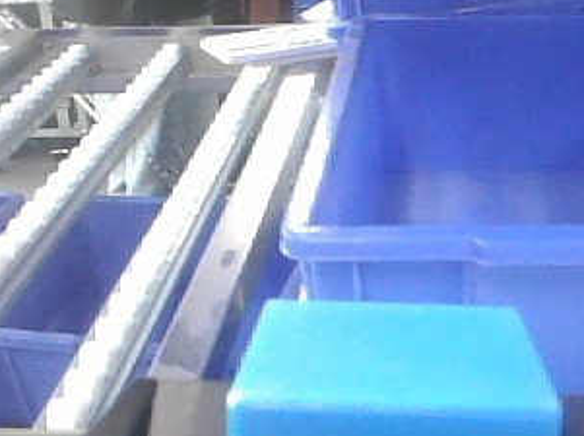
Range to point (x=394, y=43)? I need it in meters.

Around 0.950 meters.

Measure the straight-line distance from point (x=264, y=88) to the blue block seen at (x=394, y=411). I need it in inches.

Estimated: 46.9 inches.

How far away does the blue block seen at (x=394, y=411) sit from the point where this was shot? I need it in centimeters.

It's roughly 9.1 centimeters from the lens.

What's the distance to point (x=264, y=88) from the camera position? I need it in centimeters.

It's roughly 126.5 centimeters from the lens.

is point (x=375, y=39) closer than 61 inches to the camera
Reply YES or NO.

YES

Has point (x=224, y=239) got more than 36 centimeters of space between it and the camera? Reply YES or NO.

YES

